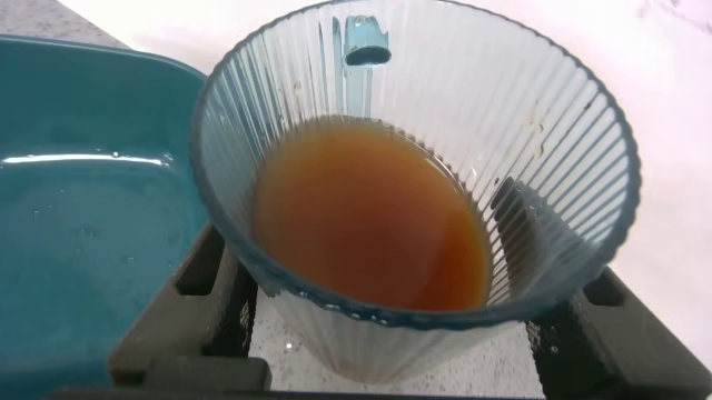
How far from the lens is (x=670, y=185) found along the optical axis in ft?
0.862

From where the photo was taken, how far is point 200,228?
276mm

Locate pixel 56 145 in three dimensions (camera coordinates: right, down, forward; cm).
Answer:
(-21.4, -4.3, 25.7)

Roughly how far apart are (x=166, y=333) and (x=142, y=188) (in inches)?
9.55

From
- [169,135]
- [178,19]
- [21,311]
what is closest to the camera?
[21,311]

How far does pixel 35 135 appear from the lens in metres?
0.247

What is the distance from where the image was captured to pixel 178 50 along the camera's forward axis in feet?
1.032

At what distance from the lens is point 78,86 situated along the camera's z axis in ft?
0.761

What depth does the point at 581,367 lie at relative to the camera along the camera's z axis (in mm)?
74

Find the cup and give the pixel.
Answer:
(534,145)

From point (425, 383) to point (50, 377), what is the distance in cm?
25.0

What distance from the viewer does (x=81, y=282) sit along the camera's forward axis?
234 mm

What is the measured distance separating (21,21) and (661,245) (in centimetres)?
55.5

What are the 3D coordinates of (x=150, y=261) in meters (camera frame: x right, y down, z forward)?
(-0.143, 0.041, 0.254)

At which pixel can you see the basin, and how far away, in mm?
(77, 167), 263 mm

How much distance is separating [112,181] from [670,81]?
1.313ft

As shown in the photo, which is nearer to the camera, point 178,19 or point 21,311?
point 21,311

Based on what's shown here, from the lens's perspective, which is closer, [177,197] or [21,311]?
[21,311]

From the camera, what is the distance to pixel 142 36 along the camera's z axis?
12.39 inches
